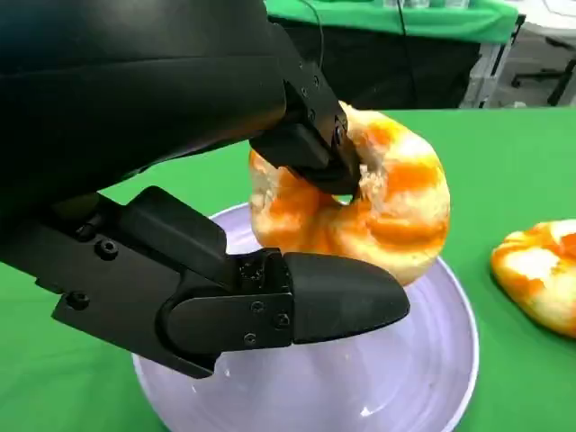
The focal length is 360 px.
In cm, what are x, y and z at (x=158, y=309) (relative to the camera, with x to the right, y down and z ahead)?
(-3.2, 2.2, 8.5)

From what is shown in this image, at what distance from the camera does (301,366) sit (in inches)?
7.96

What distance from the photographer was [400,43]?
766 mm

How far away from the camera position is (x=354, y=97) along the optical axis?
2.727ft

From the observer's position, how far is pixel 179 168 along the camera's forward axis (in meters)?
0.379

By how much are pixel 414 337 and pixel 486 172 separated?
0.820 ft

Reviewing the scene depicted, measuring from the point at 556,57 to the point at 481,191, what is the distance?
355.2 centimetres

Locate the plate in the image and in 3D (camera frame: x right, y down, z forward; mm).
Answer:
(423,379), at (72, 90, 195)

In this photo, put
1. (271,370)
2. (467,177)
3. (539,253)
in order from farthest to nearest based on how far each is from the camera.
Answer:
(467,177)
(539,253)
(271,370)

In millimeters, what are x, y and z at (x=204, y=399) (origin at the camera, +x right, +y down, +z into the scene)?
(-46, 96, 184)

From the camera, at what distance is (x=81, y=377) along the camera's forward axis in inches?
7.70

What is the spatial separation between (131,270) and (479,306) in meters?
0.236

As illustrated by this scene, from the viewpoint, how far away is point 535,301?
8.91 inches

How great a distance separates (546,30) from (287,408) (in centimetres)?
102.9

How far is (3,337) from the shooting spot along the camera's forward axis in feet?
0.699

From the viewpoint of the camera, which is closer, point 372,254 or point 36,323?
point 372,254

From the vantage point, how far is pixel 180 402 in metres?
0.177

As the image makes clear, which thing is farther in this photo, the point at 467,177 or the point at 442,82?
the point at 442,82

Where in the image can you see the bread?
(391,211)
